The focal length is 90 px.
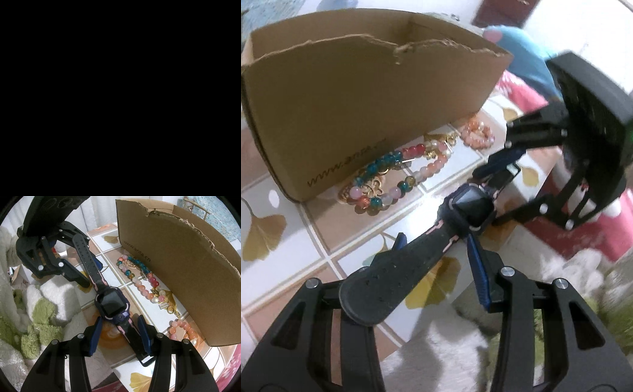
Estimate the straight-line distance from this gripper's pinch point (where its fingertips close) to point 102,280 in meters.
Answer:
0.066

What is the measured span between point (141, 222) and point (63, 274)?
129mm

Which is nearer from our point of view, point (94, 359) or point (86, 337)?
point (86, 337)

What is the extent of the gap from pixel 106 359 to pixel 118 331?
0.043 m

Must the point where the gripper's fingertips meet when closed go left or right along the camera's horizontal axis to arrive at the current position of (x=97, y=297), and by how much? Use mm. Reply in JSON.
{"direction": "left", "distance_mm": 30}

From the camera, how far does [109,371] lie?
96 mm

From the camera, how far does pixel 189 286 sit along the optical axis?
0.098 meters

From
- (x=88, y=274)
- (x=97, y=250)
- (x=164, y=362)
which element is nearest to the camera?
(x=164, y=362)

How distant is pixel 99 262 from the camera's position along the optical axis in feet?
0.536

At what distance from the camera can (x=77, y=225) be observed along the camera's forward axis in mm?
810

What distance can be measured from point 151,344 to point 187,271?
0.094 meters

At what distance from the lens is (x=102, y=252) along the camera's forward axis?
0.610 ft

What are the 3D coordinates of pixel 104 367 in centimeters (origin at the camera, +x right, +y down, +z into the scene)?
(-2.0, 9.9, 10.0)

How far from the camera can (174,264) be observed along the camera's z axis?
0.334ft

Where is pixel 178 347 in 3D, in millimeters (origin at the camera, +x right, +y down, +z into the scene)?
(53, 46, 61)

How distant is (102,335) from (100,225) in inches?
50.57

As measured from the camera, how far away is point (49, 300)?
0.571 feet

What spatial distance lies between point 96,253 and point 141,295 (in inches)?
5.33

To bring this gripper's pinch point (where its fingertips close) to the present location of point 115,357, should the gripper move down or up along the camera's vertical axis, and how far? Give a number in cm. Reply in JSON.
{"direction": "down", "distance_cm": 4.6}

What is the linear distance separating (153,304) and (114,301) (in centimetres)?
5.9

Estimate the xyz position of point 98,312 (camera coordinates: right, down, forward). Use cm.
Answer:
(-3.0, 2.4, 13.3)

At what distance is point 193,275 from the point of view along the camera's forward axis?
0.083m

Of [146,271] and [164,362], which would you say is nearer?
[164,362]

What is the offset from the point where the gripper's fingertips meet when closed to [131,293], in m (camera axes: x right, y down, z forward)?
(0.019, -0.039, 0.013)

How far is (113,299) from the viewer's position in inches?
4.84

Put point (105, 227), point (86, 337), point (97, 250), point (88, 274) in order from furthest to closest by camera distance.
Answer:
1. point (105, 227)
2. point (97, 250)
3. point (88, 274)
4. point (86, 337)

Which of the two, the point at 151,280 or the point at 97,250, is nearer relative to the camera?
the point at 151,280
